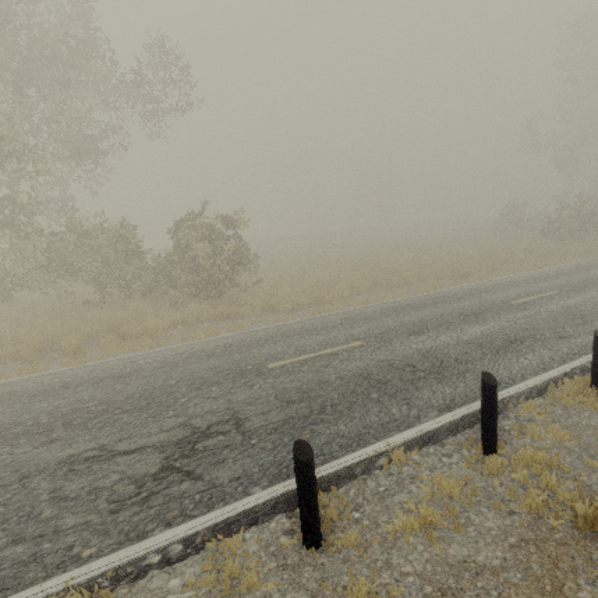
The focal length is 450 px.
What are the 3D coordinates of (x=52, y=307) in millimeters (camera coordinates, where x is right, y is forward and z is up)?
(-8607, 17151, -355)

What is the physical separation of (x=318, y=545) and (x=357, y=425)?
6.96 feet

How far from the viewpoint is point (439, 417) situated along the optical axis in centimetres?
607

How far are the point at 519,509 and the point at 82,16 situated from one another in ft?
80.8

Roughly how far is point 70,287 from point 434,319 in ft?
66.7

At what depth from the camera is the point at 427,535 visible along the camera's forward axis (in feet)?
13.3

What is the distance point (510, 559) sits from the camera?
3.63 m

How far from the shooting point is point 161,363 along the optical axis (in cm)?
989

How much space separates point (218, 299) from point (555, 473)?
12.9 metres

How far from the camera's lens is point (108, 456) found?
5.99 meters

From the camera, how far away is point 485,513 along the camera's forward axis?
425 cm

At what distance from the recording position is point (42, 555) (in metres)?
4.37

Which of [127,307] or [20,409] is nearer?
[20,409]

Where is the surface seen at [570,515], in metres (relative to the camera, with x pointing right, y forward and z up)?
(2.72, 4.04, -2.16)

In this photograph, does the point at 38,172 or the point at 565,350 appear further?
the point at 38,172

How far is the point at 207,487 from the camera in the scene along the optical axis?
201 inches

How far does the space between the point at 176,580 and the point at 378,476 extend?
2.34 metres

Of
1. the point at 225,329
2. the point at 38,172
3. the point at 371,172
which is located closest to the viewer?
the point at 225,329

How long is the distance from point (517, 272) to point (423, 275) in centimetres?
403

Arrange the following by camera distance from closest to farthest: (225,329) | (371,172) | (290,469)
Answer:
(290,469) < (225,329) < (371,172)

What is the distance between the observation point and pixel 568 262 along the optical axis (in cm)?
2012

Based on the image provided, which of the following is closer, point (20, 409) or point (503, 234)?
point (20, 409)
